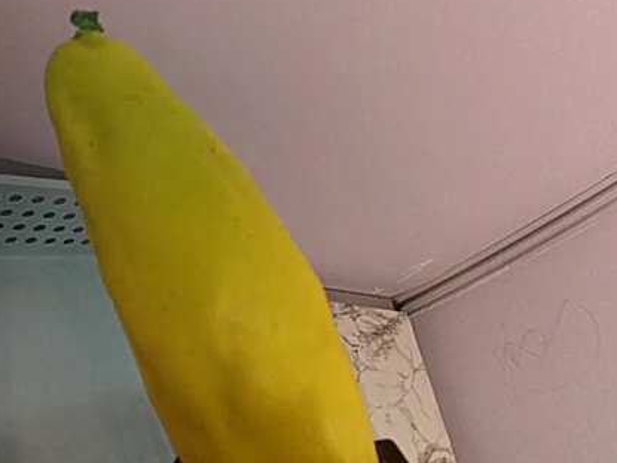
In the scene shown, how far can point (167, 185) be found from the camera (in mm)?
72

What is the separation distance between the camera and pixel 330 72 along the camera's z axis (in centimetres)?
29.4

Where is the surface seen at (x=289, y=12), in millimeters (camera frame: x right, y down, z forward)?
(-10, -114, 246)

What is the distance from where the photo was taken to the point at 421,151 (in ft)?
1.336

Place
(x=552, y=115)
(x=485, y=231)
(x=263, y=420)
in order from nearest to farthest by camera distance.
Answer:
(x=263, y=420)
(x=552, y=115)
(x=485, y=231)

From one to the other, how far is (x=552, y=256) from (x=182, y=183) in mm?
694

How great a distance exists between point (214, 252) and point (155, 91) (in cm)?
3.0

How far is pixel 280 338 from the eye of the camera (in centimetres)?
7.0

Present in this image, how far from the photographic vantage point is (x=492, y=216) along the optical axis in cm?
59.0

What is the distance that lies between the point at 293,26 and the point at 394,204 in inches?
10.07

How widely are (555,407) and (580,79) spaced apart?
1.479ft

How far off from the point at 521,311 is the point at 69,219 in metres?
0.606

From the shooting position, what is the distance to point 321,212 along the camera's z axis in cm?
44.4

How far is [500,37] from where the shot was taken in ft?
1.018

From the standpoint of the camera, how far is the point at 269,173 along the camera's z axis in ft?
1.207

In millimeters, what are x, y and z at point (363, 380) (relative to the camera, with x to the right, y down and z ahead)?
(64, 173, 565)

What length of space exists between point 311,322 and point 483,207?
1.715ft

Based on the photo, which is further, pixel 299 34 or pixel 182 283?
pixel 299 34

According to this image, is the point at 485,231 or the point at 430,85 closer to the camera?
the point at 430,85

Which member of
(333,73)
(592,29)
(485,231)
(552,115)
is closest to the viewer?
(333,73)

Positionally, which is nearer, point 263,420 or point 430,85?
point 263,420

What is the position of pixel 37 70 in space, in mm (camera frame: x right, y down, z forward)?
(-138, -81, 221)

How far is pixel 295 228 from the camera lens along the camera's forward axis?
18.00 inches
